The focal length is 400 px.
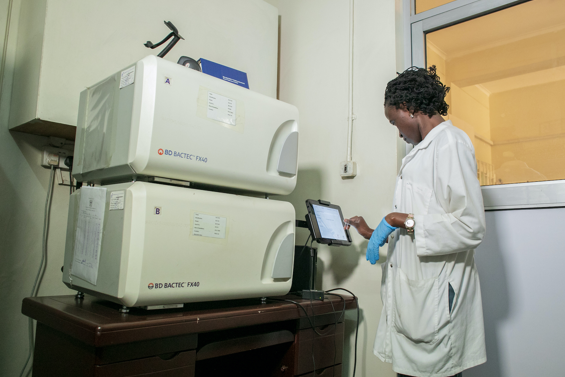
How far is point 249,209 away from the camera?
3.86 ft

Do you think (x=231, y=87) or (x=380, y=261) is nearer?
(x=231, y=87)

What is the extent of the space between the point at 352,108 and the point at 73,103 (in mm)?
1142

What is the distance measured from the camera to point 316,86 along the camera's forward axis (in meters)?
2.03

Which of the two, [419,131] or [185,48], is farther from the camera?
[185,48]

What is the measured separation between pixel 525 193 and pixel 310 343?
36.6 inches

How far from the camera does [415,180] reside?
1.26 meters

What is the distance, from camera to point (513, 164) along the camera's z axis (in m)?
1.49

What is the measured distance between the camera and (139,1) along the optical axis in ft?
5.06

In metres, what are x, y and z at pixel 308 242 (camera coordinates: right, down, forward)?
(0.12, 0.25, 1.85)

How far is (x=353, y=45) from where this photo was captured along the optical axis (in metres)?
1.90

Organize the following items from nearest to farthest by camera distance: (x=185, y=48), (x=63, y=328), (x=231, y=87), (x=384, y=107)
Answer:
(x=63, y=328), (x=231, y=87), (x=384, y=107), (x=185, y=48)

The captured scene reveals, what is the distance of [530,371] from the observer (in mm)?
1331

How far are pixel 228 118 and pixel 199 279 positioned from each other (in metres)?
0.45

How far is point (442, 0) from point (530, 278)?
48.8 inches

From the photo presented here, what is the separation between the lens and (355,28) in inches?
75.3

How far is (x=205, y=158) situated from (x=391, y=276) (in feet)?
2.29

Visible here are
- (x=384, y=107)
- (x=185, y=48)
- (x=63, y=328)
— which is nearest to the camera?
(x=63, y=328)

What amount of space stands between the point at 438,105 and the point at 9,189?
159 centimetres

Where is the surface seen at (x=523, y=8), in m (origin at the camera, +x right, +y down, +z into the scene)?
(0.96, -0.71, 1.57)

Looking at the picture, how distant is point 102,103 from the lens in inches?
44.4

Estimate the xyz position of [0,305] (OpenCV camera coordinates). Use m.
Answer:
(-1.02, 0.42, 1.44)

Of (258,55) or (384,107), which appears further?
(258,55)
